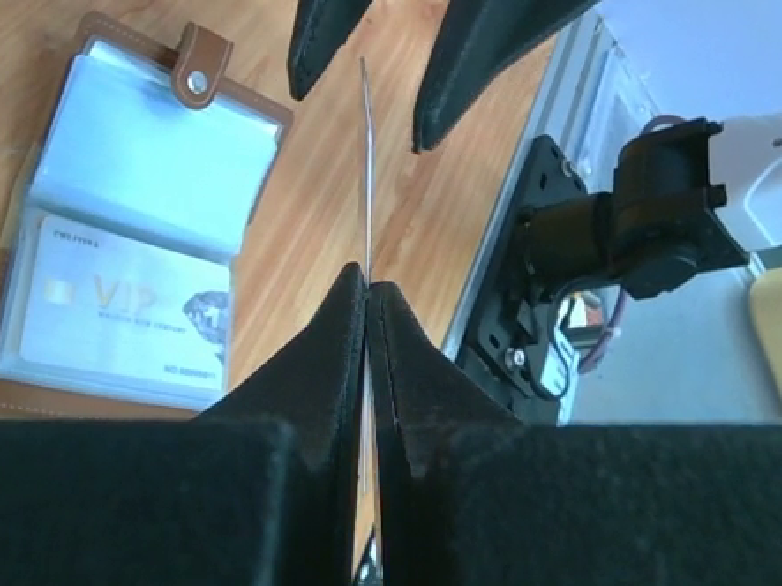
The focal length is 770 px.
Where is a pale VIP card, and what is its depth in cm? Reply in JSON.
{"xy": [129, 302], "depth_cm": 29.7}
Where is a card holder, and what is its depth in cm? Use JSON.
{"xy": [198, 59], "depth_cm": 31.3}
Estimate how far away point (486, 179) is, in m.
0.526
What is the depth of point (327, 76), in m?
0.433
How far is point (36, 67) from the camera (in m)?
0.308
